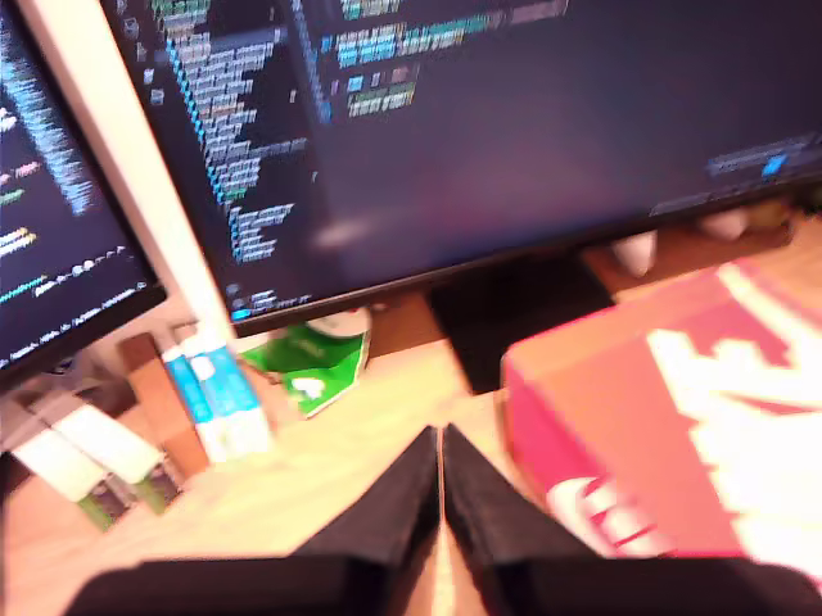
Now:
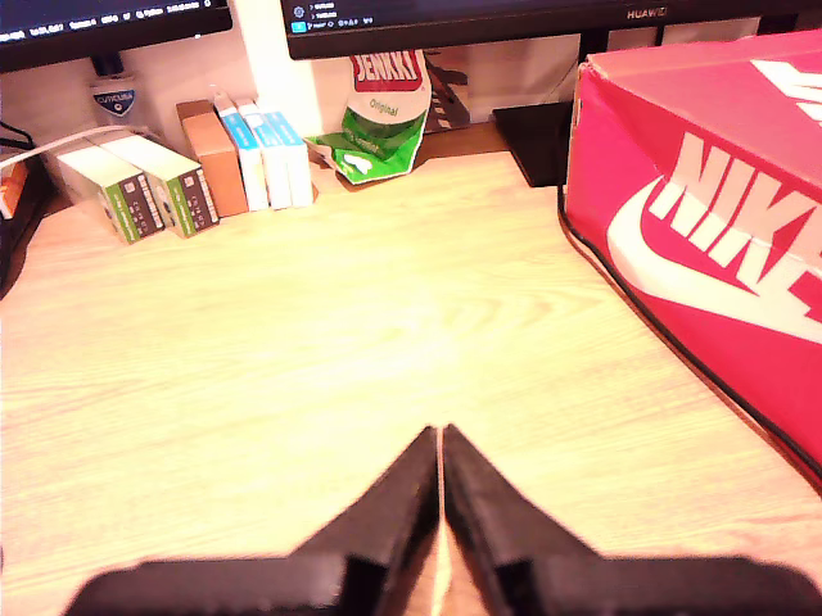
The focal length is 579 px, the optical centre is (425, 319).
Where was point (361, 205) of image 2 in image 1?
[319, 441]
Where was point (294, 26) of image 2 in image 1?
[236, 314]
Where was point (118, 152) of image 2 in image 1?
[75, 438]
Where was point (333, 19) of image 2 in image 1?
[272, 302]
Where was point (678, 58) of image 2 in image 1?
[586, 340]
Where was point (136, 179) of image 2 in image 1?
[104, 481]
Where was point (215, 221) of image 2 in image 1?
[181, 488]
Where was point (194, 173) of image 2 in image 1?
[160, 465]
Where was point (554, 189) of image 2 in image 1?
[492, 397]
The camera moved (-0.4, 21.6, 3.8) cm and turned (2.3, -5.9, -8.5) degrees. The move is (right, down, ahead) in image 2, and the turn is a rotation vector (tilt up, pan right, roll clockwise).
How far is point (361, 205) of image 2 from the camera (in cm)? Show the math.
Same point in image 1: (319, 441)
Lens distortion: small
Without the rotation = (319, 441) rotated by (-2.3, 5.9, 8.5) degrees = (360, 451)
Shift in y = 451 - 205 = 246 px
Pixels from centre = 451 - 319 = 132 px
Depth = (focal length * move down - pixels from centre * move ahead) / shift = (579 * 21.6 - 132 * 3.8) / 246 = (12506.4 - 501.6) / 246 = 12004.8 / 246 = 48.8 cm
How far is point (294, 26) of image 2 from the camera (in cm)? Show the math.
Same point in image 1: (236, 314)
Lens distortion: small
Without the rotation = (236, 314) rotated by (-2.3, 5.9, 8.5) degrees = (301, 314)
Shift in y = 314 - 26 = 288 px
Pixels from centre = 314 - 319 = -5 px
Depth = (focal length * move down - pixels from centre * move ahead) / shift = (579 * 21.6 - (-5) * 3.8) / 288 = (12506.4 - (-19)) / 288 = 12525.4 / 288 = 43.5 cm
